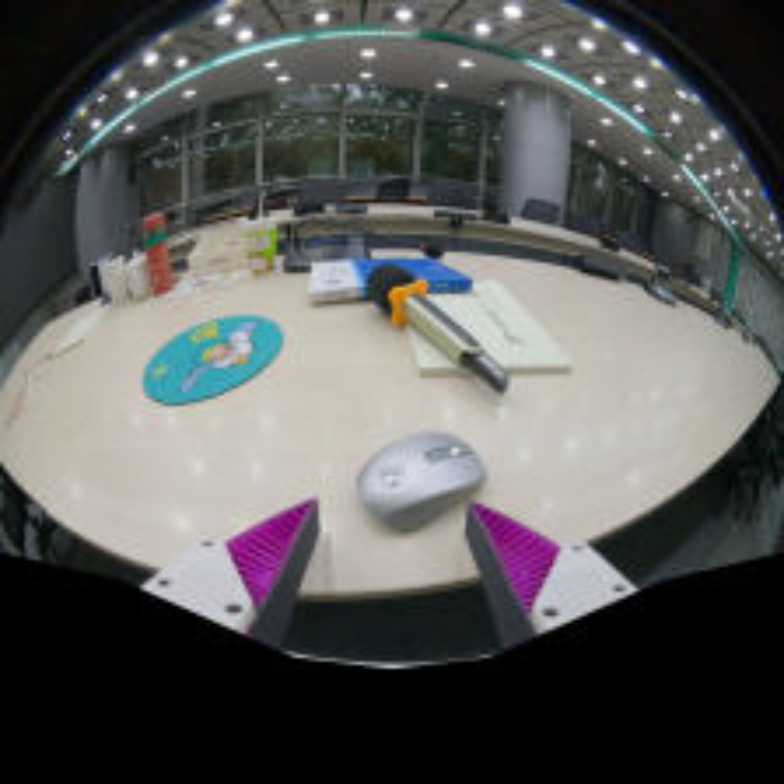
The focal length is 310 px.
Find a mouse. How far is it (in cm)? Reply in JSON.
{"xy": [418, 477], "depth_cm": 20.0}
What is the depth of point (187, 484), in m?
0.211
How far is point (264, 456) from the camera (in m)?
0.245
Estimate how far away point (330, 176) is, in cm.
409.4
